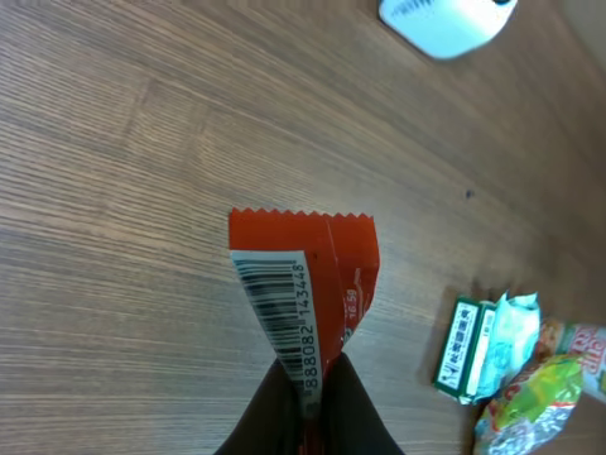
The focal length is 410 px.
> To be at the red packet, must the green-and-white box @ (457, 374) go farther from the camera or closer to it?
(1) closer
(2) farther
1
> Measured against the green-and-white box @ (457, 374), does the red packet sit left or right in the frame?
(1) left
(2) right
1
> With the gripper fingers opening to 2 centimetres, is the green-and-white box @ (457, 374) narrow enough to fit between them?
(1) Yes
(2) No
2
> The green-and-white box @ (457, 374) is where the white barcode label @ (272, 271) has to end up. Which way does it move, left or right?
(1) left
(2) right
2
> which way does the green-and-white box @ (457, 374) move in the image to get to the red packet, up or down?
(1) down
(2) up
2
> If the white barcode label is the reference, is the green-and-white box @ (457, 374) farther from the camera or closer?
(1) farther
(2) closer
1
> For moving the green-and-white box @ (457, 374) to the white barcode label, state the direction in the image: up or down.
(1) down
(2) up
2
